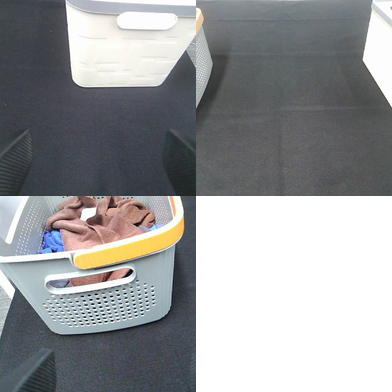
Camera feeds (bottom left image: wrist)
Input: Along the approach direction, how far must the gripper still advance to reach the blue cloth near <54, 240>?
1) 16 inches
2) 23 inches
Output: 1
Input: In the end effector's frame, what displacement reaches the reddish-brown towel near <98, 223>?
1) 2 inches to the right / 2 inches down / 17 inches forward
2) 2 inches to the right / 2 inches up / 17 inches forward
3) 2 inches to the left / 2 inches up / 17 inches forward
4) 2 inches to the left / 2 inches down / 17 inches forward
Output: 3
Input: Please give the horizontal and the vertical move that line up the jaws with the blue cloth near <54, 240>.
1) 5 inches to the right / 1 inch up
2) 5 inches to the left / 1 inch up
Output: 2
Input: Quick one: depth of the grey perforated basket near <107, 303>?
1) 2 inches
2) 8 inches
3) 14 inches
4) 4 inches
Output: 3
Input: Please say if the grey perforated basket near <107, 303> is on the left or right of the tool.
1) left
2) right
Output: 1
